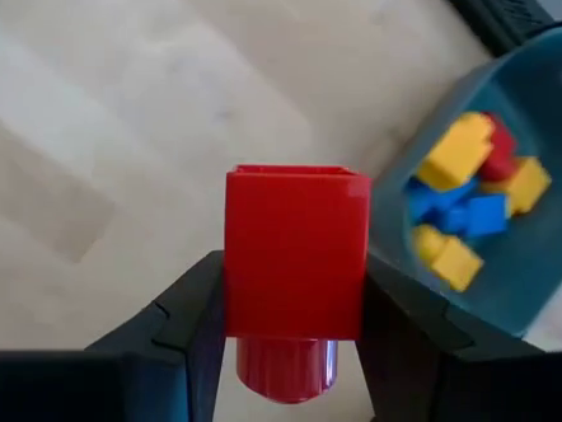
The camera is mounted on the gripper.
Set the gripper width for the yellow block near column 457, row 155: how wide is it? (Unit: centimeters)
It measures about 3.3 cm.

